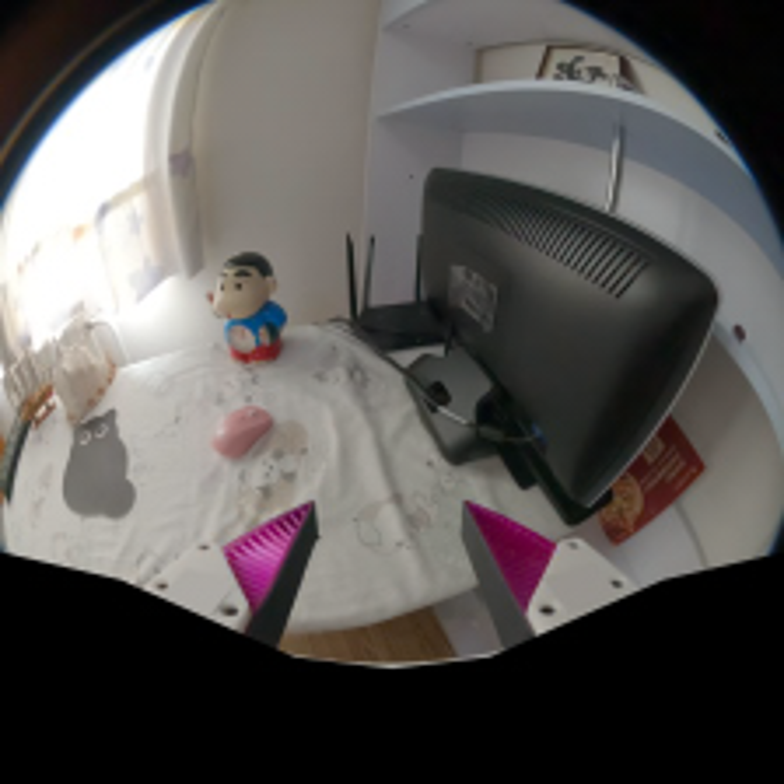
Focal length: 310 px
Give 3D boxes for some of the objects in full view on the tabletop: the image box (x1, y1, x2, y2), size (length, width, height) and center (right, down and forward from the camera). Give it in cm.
pink computer mouse: [214, 406, 273, 458]; [10.0, 6.2, 3.0]; [-24.4, 6.3, 45.1] cm

